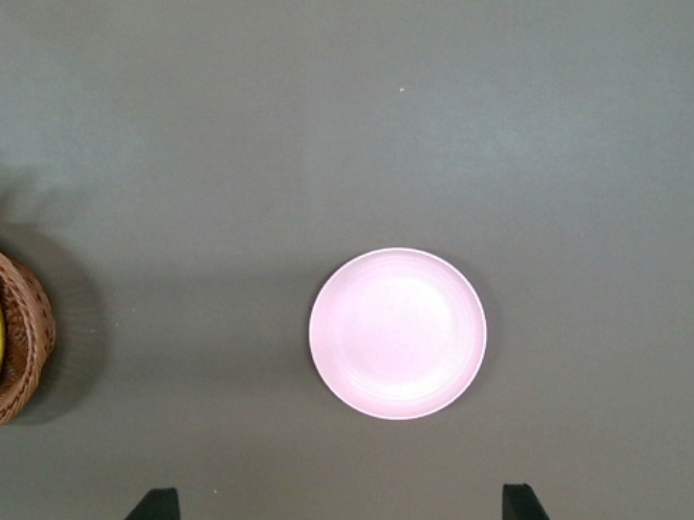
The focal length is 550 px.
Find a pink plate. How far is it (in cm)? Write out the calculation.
Location: (397, 331)
Opposite edges: (310, 333), (485, 333)
Apparent span = 485 − 310 = 175 px
Actual span ≈ 19.4 cm
Depth = focal length × actual span / apparent span = 550 × 19.4 / 175 = 61.0 cm
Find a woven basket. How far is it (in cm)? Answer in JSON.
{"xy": [27, 317], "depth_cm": 57.4}
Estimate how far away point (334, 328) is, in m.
0.615
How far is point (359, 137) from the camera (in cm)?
59.1
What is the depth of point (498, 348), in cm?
62.7
